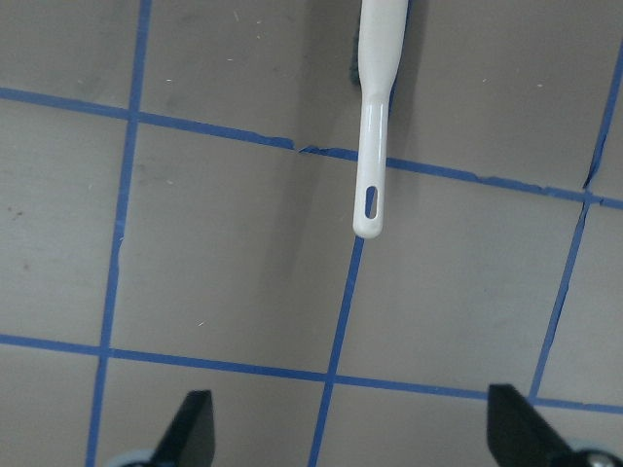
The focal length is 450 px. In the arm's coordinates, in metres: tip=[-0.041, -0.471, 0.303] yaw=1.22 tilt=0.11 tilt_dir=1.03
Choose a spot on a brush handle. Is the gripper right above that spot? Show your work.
Brush handle: pixel (384, 17)
Spot straight below the gripper: (293, 254)
Error right in the picture ≈ 0.078 m
Error up in the picture ≈ 0.209 m
Picture right, in the arm's axes = (cos(yaw), sin(yaw)) = (cos(1.22), sin(1.22)) = (0.344, 0.939)
Picture up, in the arm's axes = (-sin(yaw), cos(yaw)) = (-0.939, 0.344)
Move = error right · picture right + error up · picture up = 0.078 · (0.344, 0.939) + 0.209 · (-0.939, 0.344) = (-0.169, 0.145) m
New position = tip + move = (-0.041, -0.471) + (-0.169, 0.145) = (-0.210, -0.326) m
Distance to move = √((-0.169)² + 0.145²) = 0.223 m
Lined up (within 0.02 m)? 0.223 ≥ 0.02, so no
